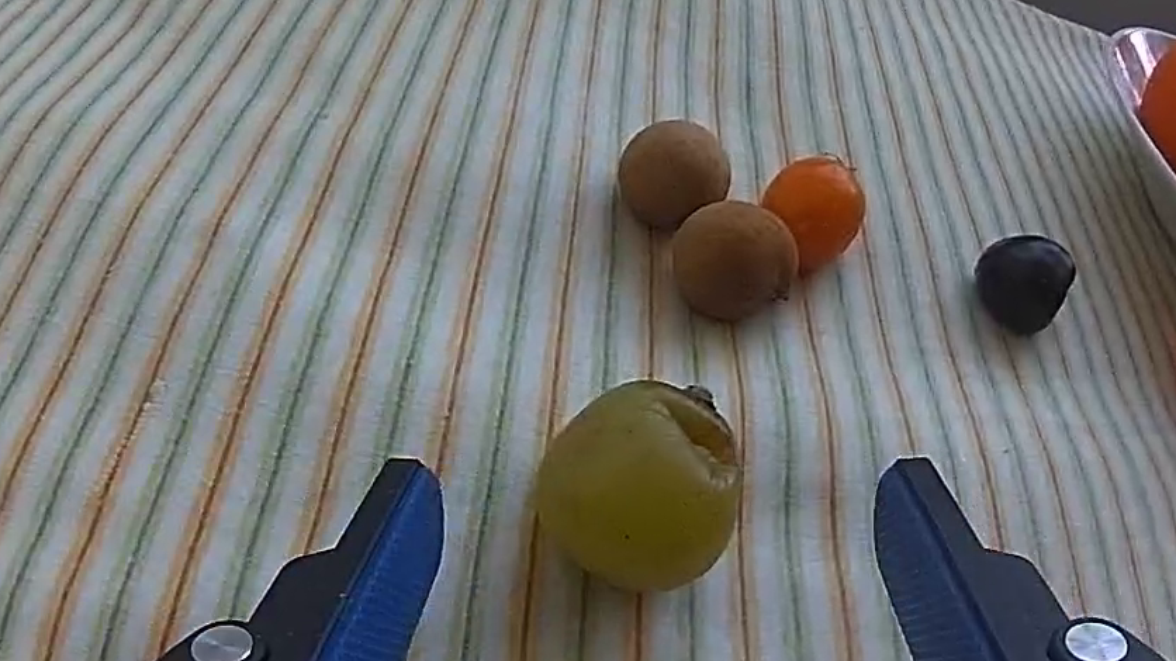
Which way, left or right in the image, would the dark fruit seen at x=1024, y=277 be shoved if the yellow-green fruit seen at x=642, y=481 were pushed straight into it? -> right
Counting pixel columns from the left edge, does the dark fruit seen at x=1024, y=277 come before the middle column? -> no
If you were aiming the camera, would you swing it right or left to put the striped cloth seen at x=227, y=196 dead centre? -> left
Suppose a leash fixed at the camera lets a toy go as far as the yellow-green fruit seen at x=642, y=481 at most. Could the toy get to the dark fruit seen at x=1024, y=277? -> no
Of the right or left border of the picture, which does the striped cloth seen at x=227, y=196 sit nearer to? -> left
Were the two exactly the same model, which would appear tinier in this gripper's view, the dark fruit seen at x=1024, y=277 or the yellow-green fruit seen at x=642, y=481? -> the dark fruit
